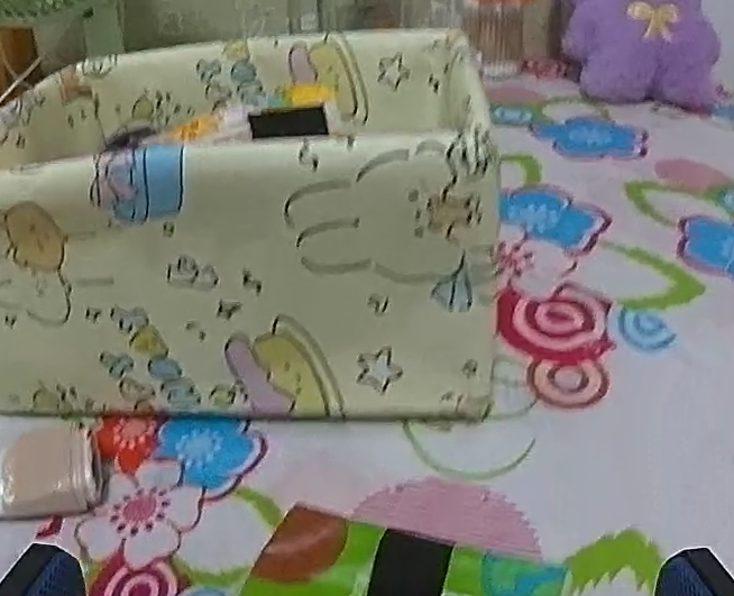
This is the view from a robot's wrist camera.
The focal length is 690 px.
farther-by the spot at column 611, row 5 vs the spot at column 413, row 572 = 0.358 metres
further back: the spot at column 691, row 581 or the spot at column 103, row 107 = The spot at column 103, row 107
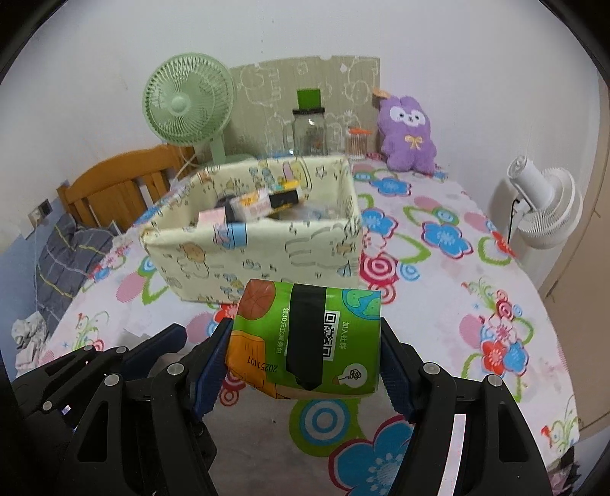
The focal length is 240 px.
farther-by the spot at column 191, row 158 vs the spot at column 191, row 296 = 0.391 metres
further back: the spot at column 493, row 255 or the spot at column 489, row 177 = The spot at column 489, row 177
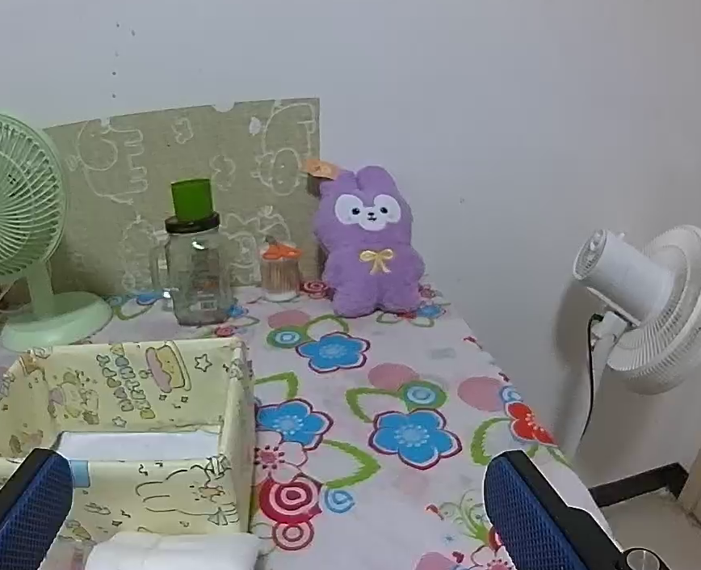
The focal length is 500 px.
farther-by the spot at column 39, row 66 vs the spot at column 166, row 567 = 0.392 metres
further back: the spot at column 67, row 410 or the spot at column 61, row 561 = The spot at column 67, row 410
